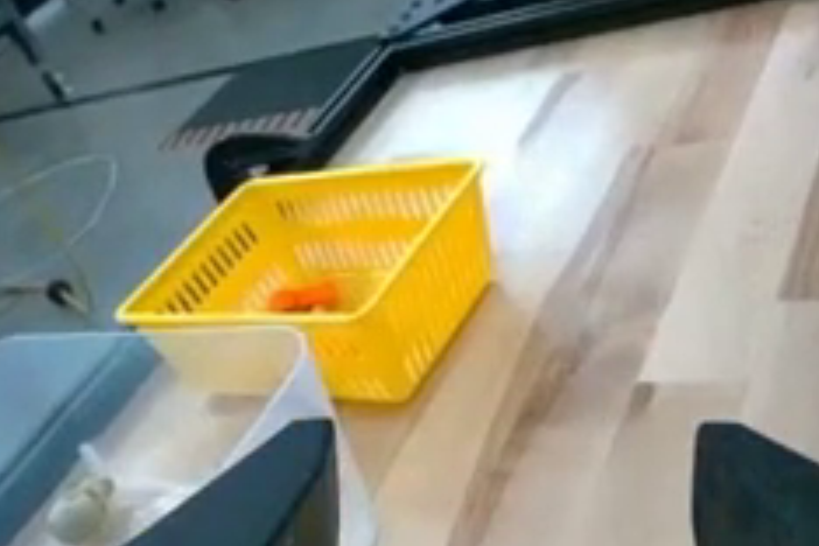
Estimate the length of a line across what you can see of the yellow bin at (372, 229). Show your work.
Physical size ≈ 16.1 cm
Edges: (148, 281), (488, 281)
Size in pixels = 488 - 148 = 340 px
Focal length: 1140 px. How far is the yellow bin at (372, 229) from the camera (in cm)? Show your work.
Depth = focal length * physical size / size in pixels = 1140 * 16.1 / 340 = 54.0 cm
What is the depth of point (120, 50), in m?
4.926
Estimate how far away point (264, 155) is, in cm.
70.8
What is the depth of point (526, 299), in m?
0.500
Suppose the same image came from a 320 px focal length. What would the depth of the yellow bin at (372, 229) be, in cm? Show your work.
Depth = focal length * physical size / size in pixels = 320 * 16.1 / 340 = 15.2 cm
